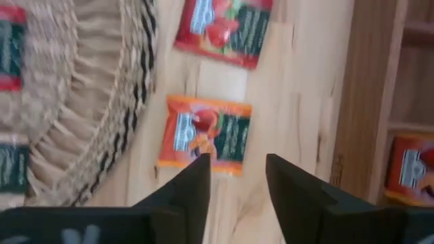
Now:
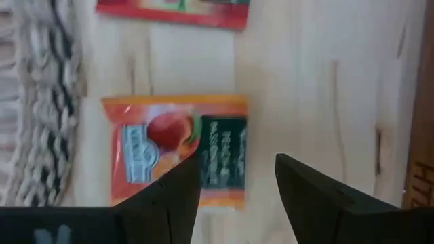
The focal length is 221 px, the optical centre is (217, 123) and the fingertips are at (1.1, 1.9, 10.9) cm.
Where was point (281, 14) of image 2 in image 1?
[274, 65]
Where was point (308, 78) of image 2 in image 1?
[285, 101]
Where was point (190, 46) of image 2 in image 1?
[223, 74]
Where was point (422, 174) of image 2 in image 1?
[339, 161]
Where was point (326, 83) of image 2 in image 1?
[294, 105]
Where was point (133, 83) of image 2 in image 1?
[185, 90]
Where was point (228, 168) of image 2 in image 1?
[234, 148]
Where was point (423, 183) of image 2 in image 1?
[339, 167]
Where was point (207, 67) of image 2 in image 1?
[230, 87]
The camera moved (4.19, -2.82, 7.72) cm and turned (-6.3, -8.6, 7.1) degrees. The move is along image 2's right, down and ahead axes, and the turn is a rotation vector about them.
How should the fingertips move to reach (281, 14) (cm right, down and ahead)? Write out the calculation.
Match in image 1: (274, 65)
Lens distortion: small
Without the rotation = (274, 65) rotated by (6.3, 8.6, -7.1) degrees = (304, 25)
Shift in x = 304 - 281 = 23 px
Pixels from centre = 304 - 217 = 87 px
Depth = (focal length * move right - pixels from centre * move ahead) / shift = (221 * 4.19 - 87 * 7.72) / 23 = (925.99 - 671.64) / 23 = 254.35 / 23 = 11.1 cm
Right of the camera = (x - centre x) * depth / focal length = (281 - 217) * 11.1 / 221 = 3.2 cm
Down from the camera = (y - centre y) * depth / focal length = (14 - 123) * 11.1 / 221 = -5.5 cm
Offset = (right, down, depth) - fingertips = (3.2, -5.5, 11.1) - (1.1, 1.9, 10.9) = (2.1, -7.4, 0.2) cm
Would closing now pinch that exact spot? no
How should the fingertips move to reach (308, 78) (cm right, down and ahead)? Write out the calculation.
Match in image 1: (285, 101)
Lens distortion: small
Without the rotation = (285, 101) rotated by (6.3, 8.6, -7.1) degrees = (320, 63)
Shift in y = 63 - 78 = -15 px
Pixels from centre = 63 - 123 = -60 px
Depth = (focal length * move down - pixels from centre * move ahead) / shift = (221 * (-2.82) - (-60) * 7.72) / (-15) = (-623.22 - (-463.2)) / (-15) = -160.02 / (-15) = 10.7 cm
Right of the camera = (x - centre x) * depth / focal length = (308 - 217) * 10.7 / 221 = 4.4 cm
Down from the camera = (y - centre y) * depth / focal length = (78 - 123) * 10.7 / 221 = -2.2 cm
Offset = (right, down, depth) - fingertips = (4.4, -2.2, 10.7) - (1.1, 1.9, 10.9) = (3.3, -4.1, -0.2) cm
Would closing now pinch that exact spot? no
